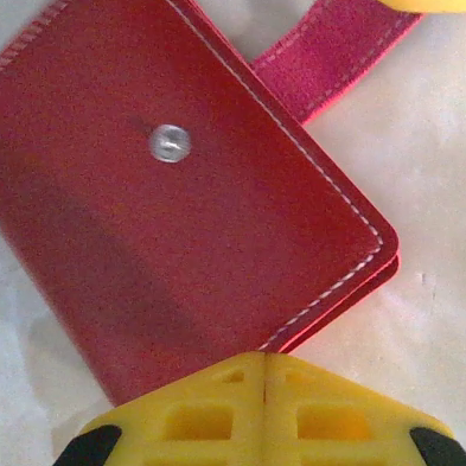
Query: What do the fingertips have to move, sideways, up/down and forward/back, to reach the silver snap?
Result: 2.2 centimetres to the left, then 3.8 centimetres up, then 3.6 centimetres forward
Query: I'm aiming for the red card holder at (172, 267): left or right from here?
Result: left
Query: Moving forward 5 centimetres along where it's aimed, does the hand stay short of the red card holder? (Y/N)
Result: N
